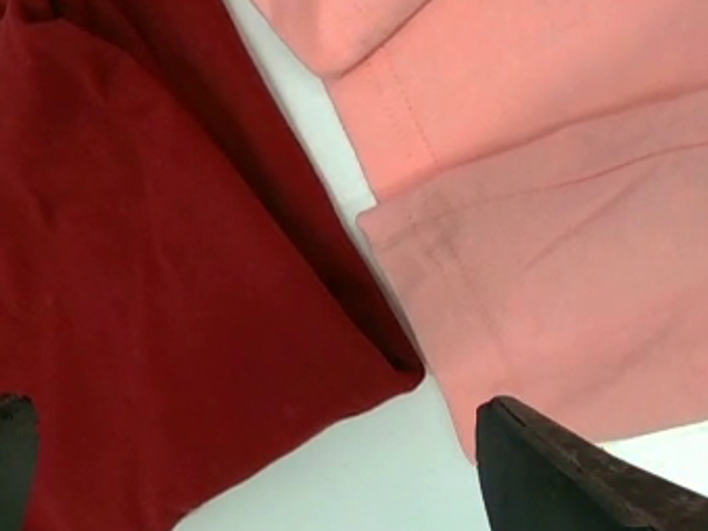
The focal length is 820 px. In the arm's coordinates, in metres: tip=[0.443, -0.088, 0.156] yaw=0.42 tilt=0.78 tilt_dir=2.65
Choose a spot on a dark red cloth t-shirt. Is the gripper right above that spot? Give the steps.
Dark red cloth t-shirt: at (78, 216)
Spot straight below the gripper: (475, 256)
Error right in the image: about -0.150 m
Error up in the image: about 0.001 m
Image right, in the arm's axes = (cos(yaw), sin(yaw)) = (cos(0.42), sin(0.42)) = (0.913, 0.408)
Image up, in the arm's axes = (-sin(yaw), cos(yaw)) = (-0.408, 0.913)
Move = error right * image right + error up * image up = -0.150 * (0.913, 0.408) + 0.001 * (-0.408, 0.913) = (-0.137, -0.060) m
Target = tip + move = (0.443, -0.088) + (-0.137, -0.060) = (0.306, -0.148) m
Distance to move = sqrt((-0.137)^2 + (-0.060)^2) = 0.150 m
Lined up (within 0.02 m)? 0.150 >= 0.02, so no
